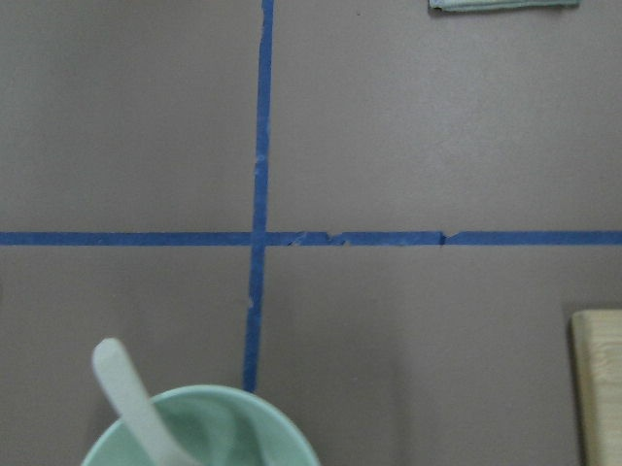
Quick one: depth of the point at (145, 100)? Approx. 13.8 in
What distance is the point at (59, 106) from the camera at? Approx. 13.9 in
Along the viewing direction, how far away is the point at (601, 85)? Approx. 13.0 in
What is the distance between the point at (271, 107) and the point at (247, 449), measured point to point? Approx. 9.3 in
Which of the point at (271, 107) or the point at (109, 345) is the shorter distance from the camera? The point at (109, 345)
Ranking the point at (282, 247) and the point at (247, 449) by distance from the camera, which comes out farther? The point at (282, 247)
